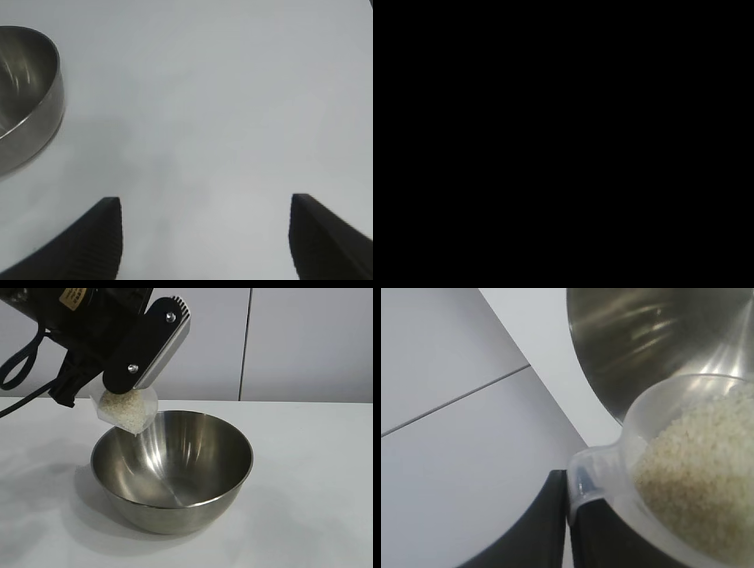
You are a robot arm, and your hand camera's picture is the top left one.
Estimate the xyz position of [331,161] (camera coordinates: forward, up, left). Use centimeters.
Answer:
(38.4, -2.4, -16.0)

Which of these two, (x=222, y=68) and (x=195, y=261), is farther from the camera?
(x=222, y=68)

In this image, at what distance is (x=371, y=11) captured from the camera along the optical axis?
0.569 metres

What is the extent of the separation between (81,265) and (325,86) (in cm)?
43.8

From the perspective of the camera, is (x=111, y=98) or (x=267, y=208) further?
(x=111, y=98)

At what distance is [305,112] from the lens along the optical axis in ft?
1.419

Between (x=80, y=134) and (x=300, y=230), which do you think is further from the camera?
(x=80, y=134)

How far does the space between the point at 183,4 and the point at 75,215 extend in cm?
41.2

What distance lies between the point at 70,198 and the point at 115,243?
279mm

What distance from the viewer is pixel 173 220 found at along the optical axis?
350 millimetres

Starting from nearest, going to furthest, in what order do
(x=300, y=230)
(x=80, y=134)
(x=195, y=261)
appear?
(x=300, y=230) < (x=195, y=261) < (x=80, y=134)

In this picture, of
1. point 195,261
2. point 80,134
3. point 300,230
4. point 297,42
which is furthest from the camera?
point 297,42

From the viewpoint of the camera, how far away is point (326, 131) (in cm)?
41.1

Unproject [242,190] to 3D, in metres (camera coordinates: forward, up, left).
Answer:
(0.368, -0.053, -0.059)

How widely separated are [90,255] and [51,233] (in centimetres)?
28.3

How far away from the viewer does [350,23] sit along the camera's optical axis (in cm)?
54.5

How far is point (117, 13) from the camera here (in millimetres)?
599

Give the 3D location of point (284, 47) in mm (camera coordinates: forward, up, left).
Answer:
(517, 138, -146)

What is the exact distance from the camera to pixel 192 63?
1.657 ft

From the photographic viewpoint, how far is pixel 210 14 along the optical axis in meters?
0.585

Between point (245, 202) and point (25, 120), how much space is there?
23.0cm

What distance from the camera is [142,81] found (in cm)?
48.5

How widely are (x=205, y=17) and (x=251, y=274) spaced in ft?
1.376
